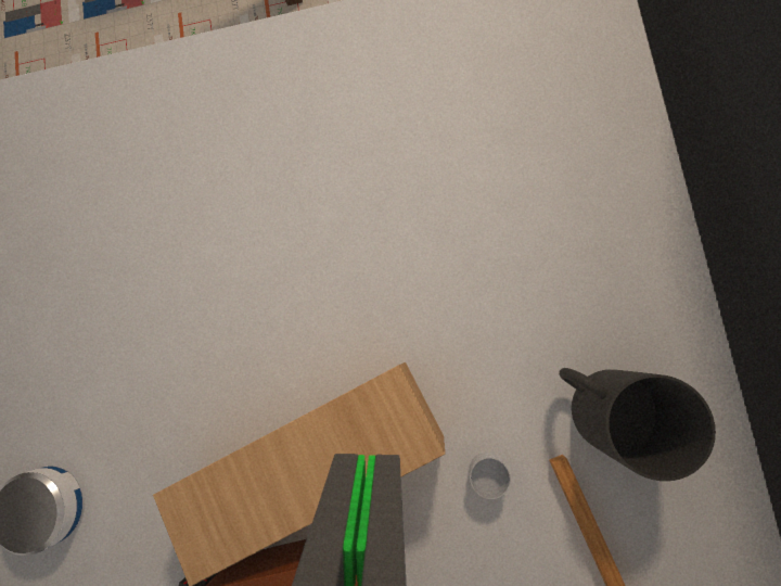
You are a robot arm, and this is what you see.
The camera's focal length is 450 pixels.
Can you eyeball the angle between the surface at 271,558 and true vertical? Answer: 0°
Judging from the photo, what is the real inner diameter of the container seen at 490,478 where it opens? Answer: 37 millimeters
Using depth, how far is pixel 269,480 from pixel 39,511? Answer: 280 millimeters
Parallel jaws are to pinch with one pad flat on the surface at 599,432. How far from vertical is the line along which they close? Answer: 90°
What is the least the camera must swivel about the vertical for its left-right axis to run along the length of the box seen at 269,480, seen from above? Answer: 28°
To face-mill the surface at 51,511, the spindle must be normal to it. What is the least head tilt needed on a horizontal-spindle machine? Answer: 89°
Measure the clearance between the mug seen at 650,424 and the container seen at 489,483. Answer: 82 millimeters
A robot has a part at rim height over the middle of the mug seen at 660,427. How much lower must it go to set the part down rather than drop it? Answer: 95 millimeters
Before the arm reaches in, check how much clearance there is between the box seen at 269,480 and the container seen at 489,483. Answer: 37 millimeters
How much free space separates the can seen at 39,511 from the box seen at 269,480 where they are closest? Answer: 139 millimeters
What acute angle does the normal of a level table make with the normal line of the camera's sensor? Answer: 9°
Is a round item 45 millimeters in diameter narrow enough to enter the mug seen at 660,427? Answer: yes
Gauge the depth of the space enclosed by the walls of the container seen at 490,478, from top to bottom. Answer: 21 millimeters
